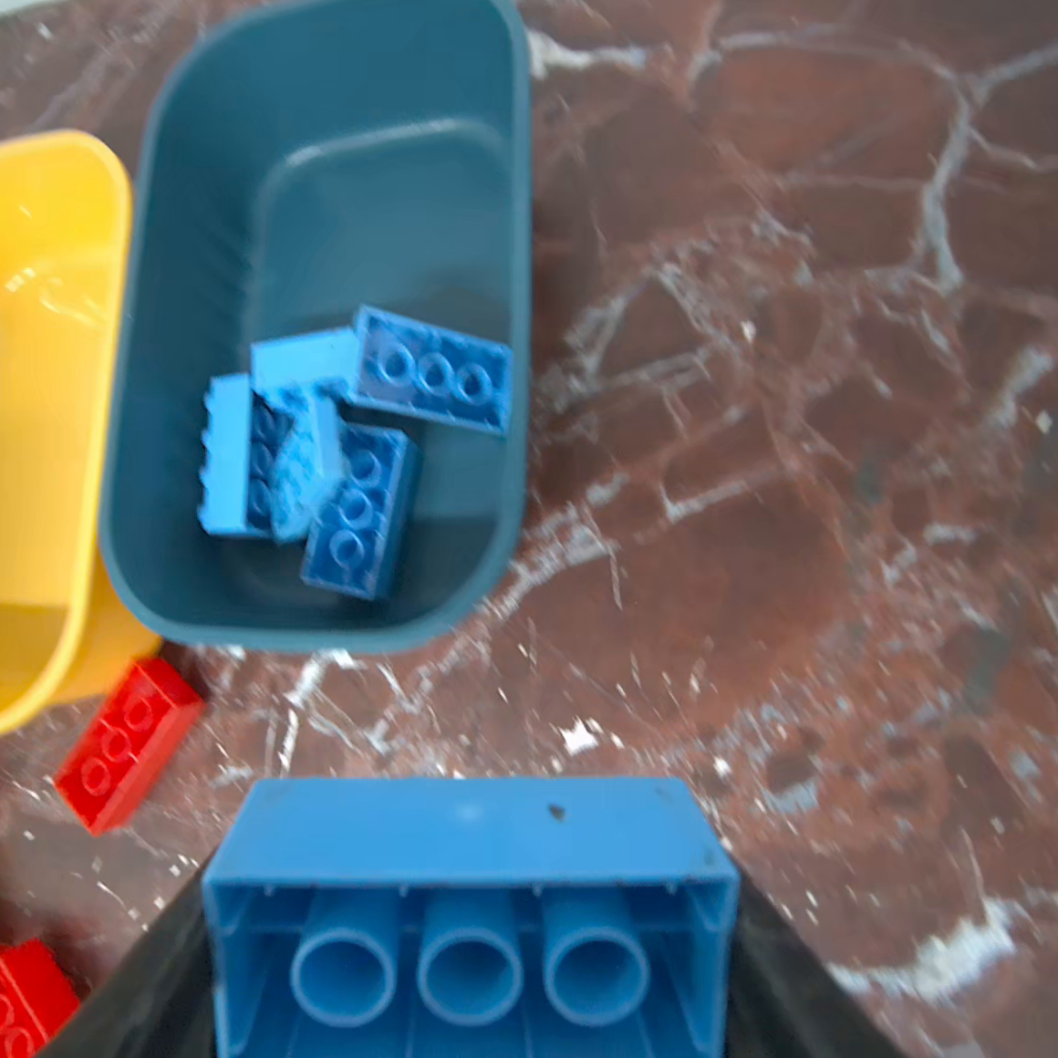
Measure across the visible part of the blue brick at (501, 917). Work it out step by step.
Actual size ~ 6.5 cm
Edges: (205, 917), (735, 917)
Apparent size = 735 - 205 = 530 px
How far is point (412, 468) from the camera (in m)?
0.259
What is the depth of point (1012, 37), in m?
0.241
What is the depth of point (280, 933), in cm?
9.1
